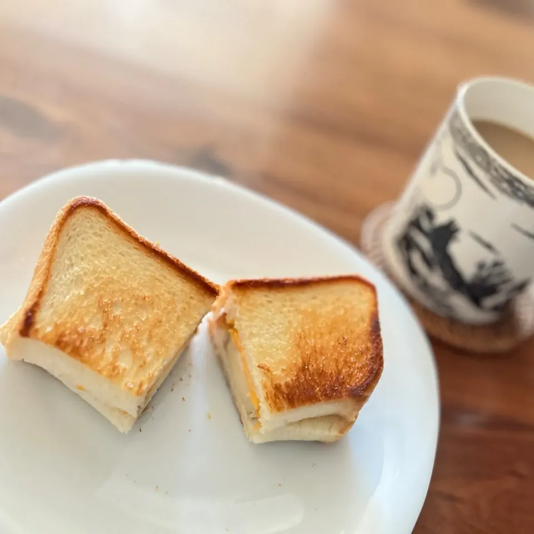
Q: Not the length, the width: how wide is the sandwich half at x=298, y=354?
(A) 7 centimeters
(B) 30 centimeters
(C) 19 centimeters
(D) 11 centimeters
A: A
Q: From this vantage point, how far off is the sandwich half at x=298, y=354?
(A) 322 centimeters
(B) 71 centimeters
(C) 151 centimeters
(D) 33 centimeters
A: D
